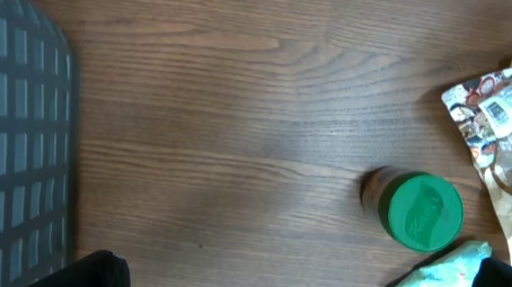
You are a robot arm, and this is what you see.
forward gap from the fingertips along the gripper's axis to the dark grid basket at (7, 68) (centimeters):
14.8
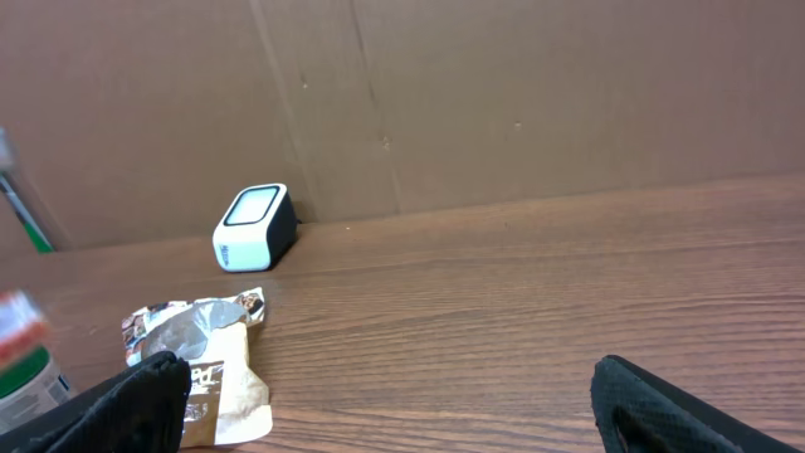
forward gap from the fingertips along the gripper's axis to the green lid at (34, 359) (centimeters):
19.7
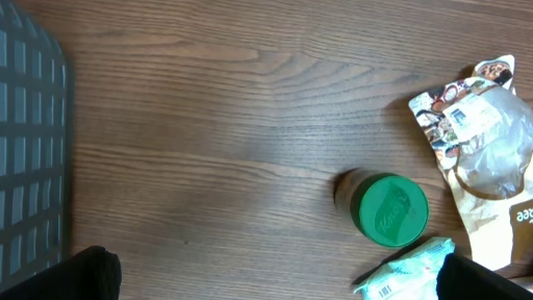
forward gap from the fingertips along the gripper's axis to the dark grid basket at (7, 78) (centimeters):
14.8
